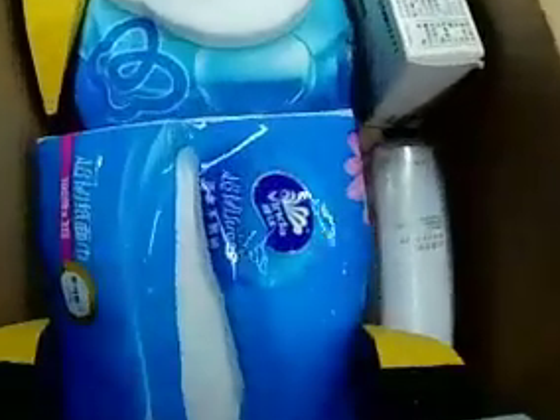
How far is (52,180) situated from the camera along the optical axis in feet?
0.344

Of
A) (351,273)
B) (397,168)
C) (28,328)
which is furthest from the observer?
(397,168)

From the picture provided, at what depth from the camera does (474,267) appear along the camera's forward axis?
5.25 inches

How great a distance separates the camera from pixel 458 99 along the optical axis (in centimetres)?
13.1

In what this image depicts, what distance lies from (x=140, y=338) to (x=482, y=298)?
4.24 inches

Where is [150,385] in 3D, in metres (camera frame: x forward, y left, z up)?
(0.098, 0.031, -0.047)

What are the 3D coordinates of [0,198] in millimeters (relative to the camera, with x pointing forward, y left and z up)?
(98, 77, 1)

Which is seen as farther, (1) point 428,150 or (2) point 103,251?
(1) point 428,150

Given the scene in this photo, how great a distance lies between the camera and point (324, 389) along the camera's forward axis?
0.105 metres

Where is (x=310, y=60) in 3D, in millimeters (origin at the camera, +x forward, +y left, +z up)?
(116, -10, 43)

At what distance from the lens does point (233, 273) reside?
10.4 centimetres

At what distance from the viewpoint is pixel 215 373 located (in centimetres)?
10.1

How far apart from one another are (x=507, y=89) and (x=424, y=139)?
52 millimetres

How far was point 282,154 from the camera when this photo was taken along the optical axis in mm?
110

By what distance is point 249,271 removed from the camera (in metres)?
0.105

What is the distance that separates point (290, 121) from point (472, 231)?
0.246ft

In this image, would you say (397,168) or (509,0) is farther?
(397,168)

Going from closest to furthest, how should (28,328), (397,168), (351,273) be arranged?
(28,328) < (351,273) < (397,168)

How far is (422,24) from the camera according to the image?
0.352ft

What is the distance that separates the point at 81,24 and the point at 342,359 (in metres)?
0.127

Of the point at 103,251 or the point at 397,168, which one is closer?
the point at 103,251

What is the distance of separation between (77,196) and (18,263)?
0.031 metres

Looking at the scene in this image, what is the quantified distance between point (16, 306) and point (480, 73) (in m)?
0.158
